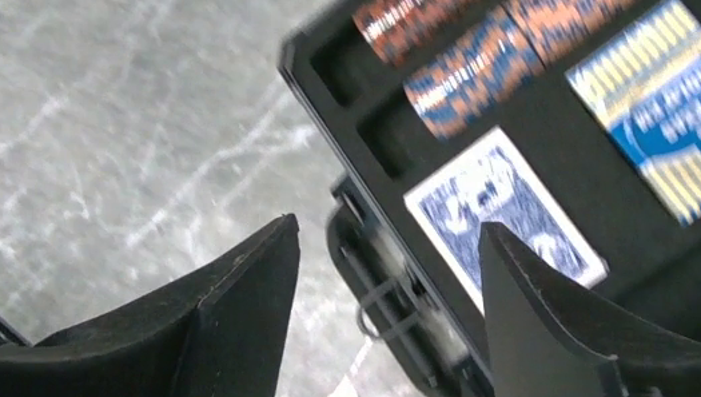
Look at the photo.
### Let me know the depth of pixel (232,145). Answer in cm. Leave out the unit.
42.5

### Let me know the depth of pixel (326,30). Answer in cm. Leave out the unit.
33.9

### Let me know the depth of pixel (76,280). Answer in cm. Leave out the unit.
48.1

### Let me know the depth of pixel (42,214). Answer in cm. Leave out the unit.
49.3

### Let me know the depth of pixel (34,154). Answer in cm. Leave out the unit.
49.4

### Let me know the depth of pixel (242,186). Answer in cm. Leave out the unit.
42.3

